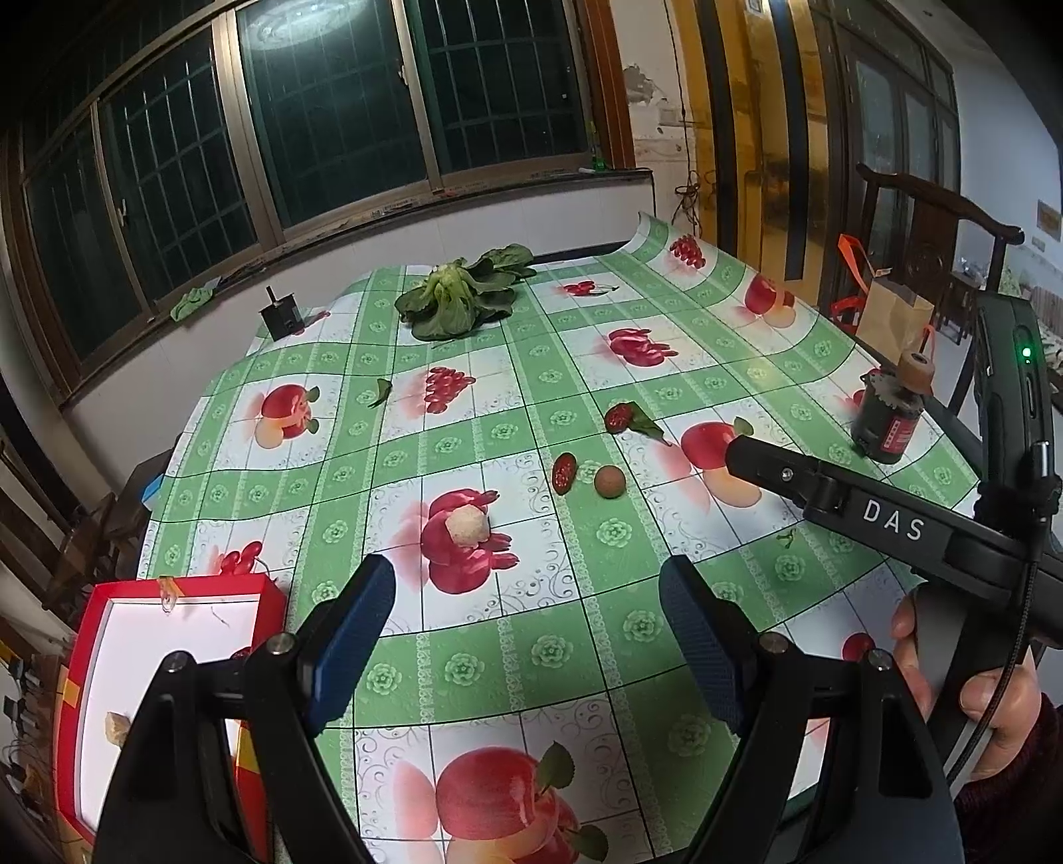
Width of the pale peeled fruit at column 466, row 526 please. Give it in metres.
0.026 meters
Could you figure out which of the small brown round fruit at column 610, row 481 and the leaf at column 555, row 772 is farther away?
the small brown round fruit
From the pale peeled fruit at column 466, row 526, how far is the small brown round fruit at column 610, row 481? Give it in metres.
0.098 meters
camera to the pale peeled fruit at column 466, row 526 distance pls
Give it in metres.
0.254 meters
